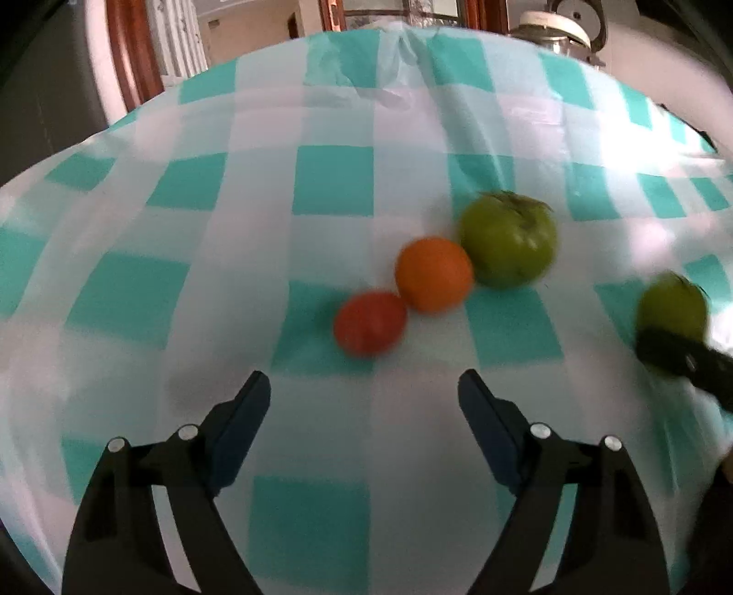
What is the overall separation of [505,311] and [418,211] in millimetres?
91

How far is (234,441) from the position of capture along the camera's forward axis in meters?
0.077

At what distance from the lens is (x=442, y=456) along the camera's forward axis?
0.366ft

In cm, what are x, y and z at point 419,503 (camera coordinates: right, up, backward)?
(2.3, -8.6, -9.8)

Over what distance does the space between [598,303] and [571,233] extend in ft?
0.208

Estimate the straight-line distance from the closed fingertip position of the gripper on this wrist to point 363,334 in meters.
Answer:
0.020

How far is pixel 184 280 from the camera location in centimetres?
12.2

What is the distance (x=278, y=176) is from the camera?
7.16 inches

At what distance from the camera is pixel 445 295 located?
14.6cm

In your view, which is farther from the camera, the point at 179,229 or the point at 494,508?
the point at 179,229

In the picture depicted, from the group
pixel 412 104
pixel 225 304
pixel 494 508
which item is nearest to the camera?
pixel 494 508

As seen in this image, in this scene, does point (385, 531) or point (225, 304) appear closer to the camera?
point (385, 531)

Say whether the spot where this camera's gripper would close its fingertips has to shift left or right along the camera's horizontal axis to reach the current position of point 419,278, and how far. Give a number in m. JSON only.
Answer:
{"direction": "right", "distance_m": 0.028}

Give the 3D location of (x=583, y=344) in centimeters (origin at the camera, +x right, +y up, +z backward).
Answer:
(13.5, -2.6, -13.6)

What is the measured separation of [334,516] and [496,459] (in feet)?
0.244

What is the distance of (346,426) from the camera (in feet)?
0.414

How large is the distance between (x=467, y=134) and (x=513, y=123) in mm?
42

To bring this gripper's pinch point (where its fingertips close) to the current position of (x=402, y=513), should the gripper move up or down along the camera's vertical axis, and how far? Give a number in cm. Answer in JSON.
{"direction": "down", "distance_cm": 5.5}

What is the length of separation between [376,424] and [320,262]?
4.07 inches

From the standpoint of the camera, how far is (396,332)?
0.465 ft

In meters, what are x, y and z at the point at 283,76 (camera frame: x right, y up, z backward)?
(-0.063, 0.174, -0.159)

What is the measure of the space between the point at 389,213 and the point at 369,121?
76 mm

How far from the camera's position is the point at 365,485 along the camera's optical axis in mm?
106

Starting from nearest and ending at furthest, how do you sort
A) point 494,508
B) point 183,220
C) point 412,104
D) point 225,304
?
point 494,508
point 225,304
point 183,220
point 412,104

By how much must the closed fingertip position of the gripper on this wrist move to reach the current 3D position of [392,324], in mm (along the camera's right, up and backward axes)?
(13, 24, -9)

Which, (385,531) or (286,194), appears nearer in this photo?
(385,531)

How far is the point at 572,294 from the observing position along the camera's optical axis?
0.161m
